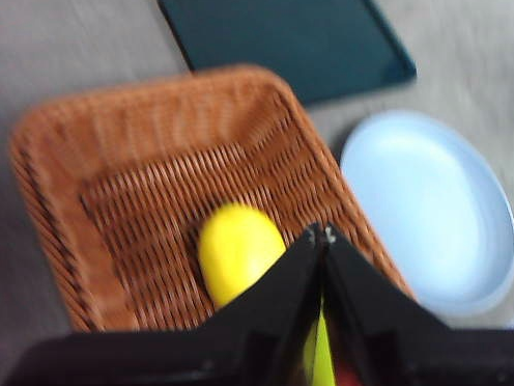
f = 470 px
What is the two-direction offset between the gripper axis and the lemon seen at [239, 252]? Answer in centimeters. 5.1 centimeters to the left / 9.5 centimeters down
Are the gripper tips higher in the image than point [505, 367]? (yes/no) yes
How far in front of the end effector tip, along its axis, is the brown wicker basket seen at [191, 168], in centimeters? roughly 22.0 centimeters
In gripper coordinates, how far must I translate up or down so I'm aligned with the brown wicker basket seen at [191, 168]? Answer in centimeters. 7.4 centimeters down
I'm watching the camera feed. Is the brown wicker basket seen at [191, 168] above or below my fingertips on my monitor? above
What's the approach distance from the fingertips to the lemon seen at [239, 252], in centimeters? roughly 13.7 centimeters
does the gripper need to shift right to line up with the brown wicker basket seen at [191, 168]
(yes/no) no
